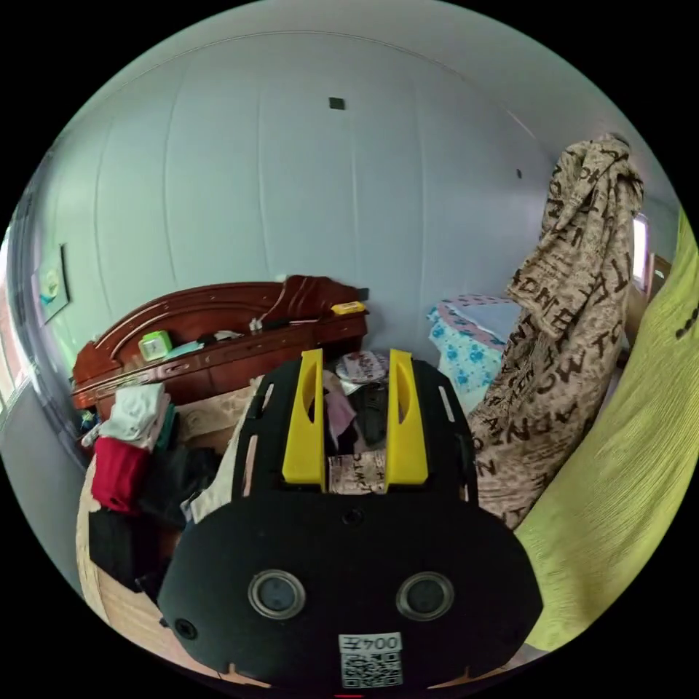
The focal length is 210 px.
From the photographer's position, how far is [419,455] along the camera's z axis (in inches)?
2.66

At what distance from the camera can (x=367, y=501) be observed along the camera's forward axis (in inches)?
1.94

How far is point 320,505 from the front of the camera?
4.8 centimetres

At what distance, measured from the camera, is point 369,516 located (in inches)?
1.79

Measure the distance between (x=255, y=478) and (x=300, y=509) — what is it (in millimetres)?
23

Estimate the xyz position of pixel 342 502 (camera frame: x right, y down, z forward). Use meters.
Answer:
(-0.003, 0.041, 0.049)

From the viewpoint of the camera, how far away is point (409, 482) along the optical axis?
0.199 feet

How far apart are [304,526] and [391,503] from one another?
2.5 centimetres

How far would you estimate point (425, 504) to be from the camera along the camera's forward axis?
0.156 ft

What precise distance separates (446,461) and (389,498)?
0.093ft

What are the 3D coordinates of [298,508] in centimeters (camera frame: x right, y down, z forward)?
(-1.5, 4.3, 4.7)

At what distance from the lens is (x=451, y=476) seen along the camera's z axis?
60 millimetres

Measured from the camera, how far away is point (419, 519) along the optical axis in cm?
4.4

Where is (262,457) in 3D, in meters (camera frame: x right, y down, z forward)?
(-0.032, 0.037, 0.065)

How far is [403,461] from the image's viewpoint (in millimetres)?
66
